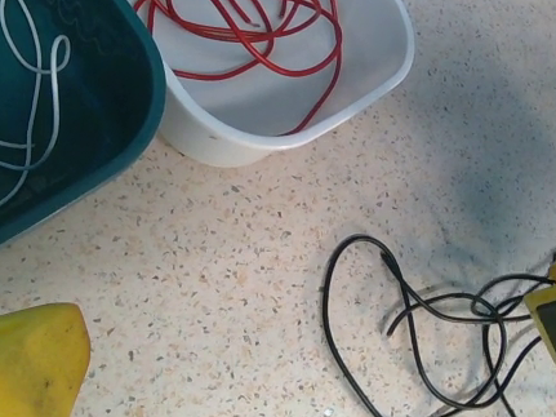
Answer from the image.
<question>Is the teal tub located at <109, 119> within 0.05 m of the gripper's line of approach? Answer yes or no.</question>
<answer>No.</answer>
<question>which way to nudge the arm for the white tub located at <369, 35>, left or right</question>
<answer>Right.</answer>
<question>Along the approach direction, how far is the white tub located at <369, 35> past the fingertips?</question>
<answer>0.253 m.</answer>
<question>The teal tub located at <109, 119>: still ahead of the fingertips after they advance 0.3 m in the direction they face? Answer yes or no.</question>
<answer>No.</answer>
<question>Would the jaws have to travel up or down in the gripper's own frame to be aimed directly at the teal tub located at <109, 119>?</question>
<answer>Down.</answer>
